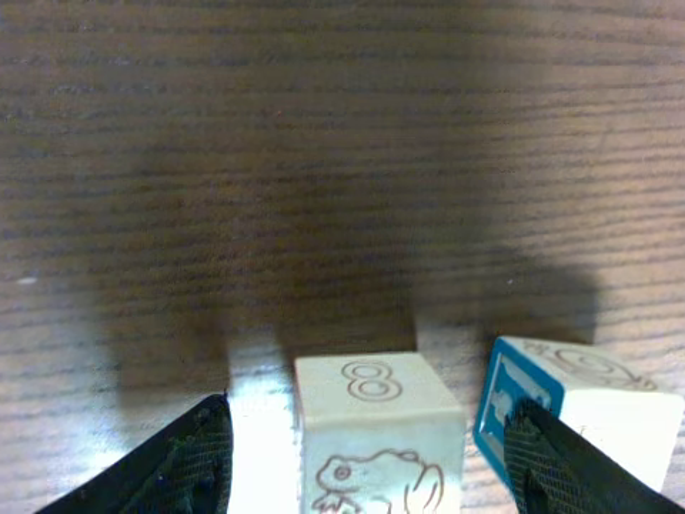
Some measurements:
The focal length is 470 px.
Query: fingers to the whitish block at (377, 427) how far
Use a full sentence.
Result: Distance from the claw tips to the whitish block at (377, 427) is estimated at 2.0cm.
